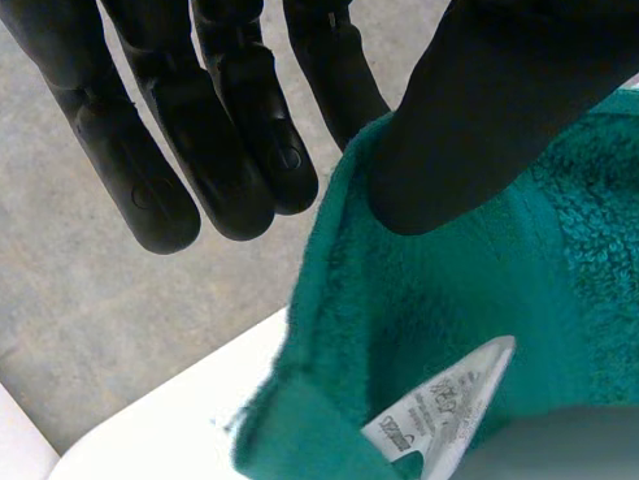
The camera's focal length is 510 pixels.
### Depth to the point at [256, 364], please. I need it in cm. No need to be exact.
53 cm

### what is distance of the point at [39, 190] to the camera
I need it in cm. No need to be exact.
58 cm

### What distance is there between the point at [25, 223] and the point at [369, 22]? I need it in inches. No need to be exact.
19 in

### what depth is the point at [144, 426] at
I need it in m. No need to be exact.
0.54 m

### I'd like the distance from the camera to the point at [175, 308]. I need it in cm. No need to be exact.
62 cm

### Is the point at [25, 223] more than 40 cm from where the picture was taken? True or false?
true

